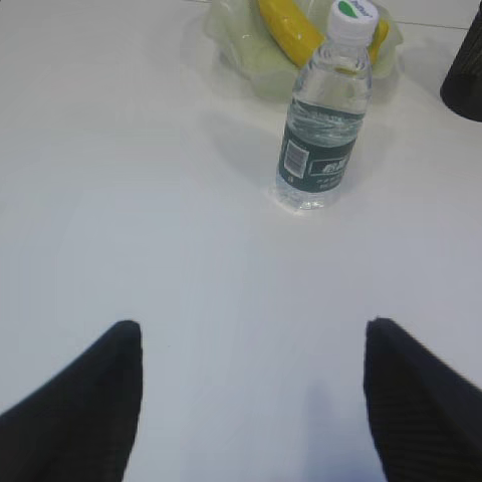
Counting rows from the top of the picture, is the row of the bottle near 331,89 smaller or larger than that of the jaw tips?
Smaller.
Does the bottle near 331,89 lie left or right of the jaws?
Right.
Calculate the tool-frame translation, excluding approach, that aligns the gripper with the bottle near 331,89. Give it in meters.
0.059m to the right / 0.035m up.
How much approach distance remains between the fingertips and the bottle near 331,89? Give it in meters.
0.266m.
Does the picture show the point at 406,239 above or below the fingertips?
Above.
